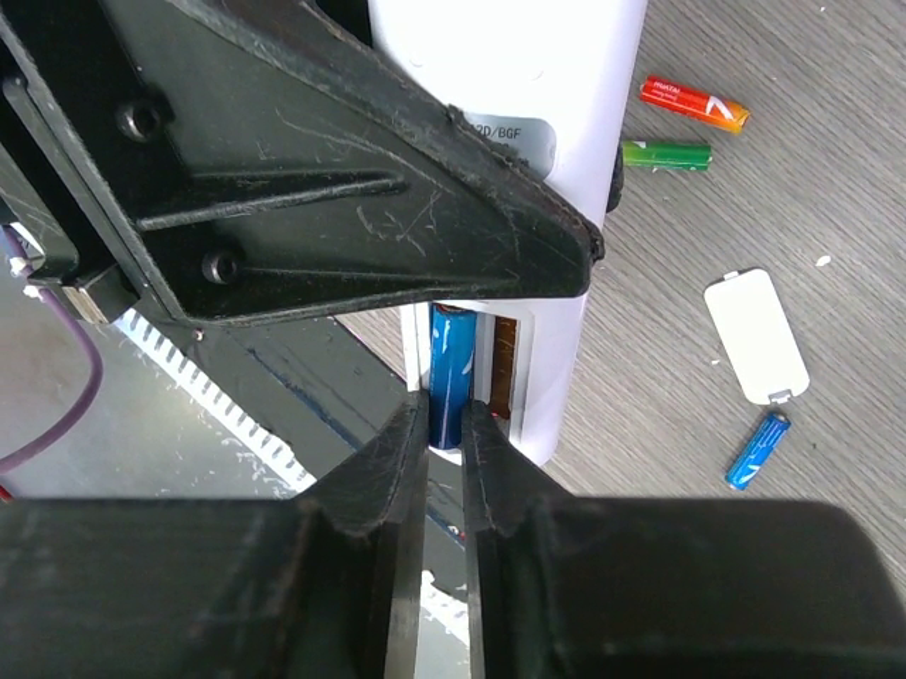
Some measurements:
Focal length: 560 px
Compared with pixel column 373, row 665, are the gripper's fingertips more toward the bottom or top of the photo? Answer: Top.
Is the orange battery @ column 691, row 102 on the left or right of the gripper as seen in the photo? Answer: Right.
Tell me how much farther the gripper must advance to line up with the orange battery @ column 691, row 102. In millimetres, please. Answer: ~130 millimetres.
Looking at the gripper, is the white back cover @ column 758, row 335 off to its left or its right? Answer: Right.
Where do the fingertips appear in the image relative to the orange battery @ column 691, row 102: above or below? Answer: Below.
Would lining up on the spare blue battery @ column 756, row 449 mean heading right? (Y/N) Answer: Y.
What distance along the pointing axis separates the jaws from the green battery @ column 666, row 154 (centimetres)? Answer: ~12.2 centimetres.
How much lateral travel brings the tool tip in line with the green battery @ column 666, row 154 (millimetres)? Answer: Right 89 millimetres.
